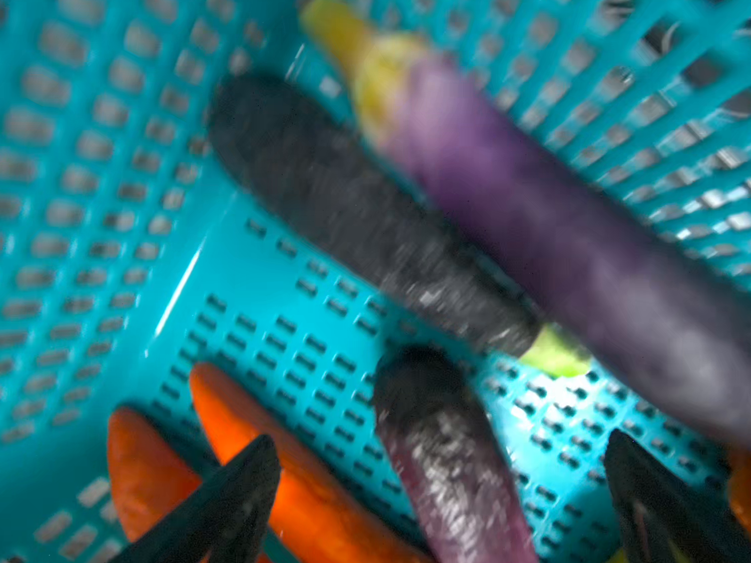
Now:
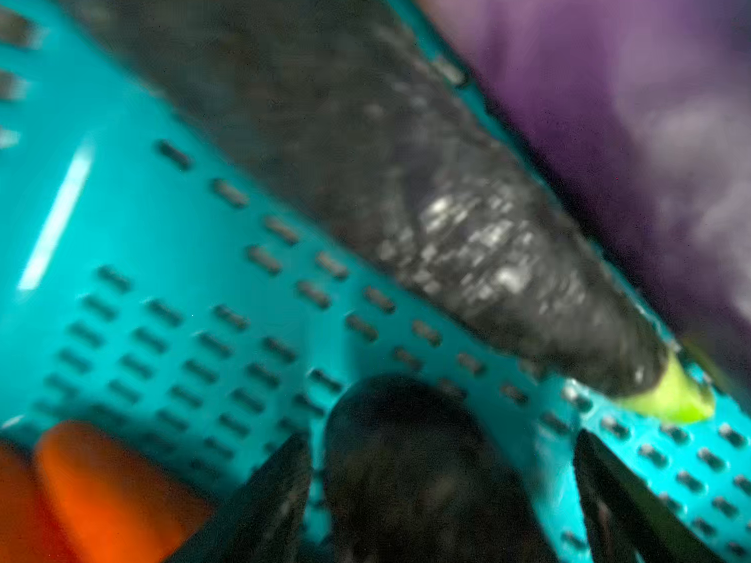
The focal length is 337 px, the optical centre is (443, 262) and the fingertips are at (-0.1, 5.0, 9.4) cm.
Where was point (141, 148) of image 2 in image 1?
[238, 229]
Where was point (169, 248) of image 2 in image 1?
[251, 288]
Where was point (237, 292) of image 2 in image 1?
[290, 307]
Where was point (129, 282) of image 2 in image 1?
[225, 304]
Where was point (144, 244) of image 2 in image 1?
[237, 286]
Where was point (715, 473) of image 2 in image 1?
[609, 419]
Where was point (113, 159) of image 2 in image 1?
[222, 235]
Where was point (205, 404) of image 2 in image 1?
[268, 381]
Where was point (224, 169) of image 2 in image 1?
[284, 241]
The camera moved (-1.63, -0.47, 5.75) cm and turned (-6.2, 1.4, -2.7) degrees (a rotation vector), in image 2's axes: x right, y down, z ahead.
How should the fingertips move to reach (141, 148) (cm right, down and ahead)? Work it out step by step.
Same point in image 1: (238, 229)
Lens distortion: small
Without the rotation = (238, 229) rotated by (6.2, -1.4, 2.7) degrees = (225, 181)
Shift in x = 225 - 141 = 84 px
Pixels from centre = 225 - 443 = -218 px
Depth = (focal length · move right - pixels from centre · move ahead) / shift = (337 · (-1.63) - (-218) · 5.75) / 84 = (-549.31 - (-1253.5)) / 84 = 704.19 / 84 = 8.4 cm
Right of the camera ≈ -7.5 cm
Down from the camera ≈ -2.6 cm
Offset = (right, down, depth) - fingertips = (-7.5, -2.6, 8.4) - (-0.1, 5.0, 9.4) = (-7.4, -7.6, -1.0) cm
Would closing now pinch that exact spot? no
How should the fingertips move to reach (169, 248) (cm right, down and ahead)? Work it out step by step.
Same point in image 1: (251, 288)
Lens distortion: small
Without the rotation = (251, 288) rotated by (6.2, -1.4, 2.7) degrees = (240, 242)
Shift in x = 240 - 169 = 71 px
Pixels from centre = 240 - 443 = -203 px
Depth = (focal length · move right - pixels from centre · move ahead) / shift = (337 · (-1.63) - (-203) · 5.75) / 71 = (-549.31 - (-1167.25)) / 71 = 617.94 / 71 = 8.7 cm
Right of the camera = (x - centre x) · depth / focal length = (169 - 443) · 8.7 / 337 = -7.1 cm
Down from the camera = (y - centre y) · depth / focal length = (248 - 262) · 8.7 / 337 = -0.4 cm
Offset = (right, down, depth) - fingertips = (-7.1, -0.4, 8.7) - (-0.1, 5.0, 9.4) = (-7.0, -5.4, -0.7) cm
Would closing now pinch that exact spot? no
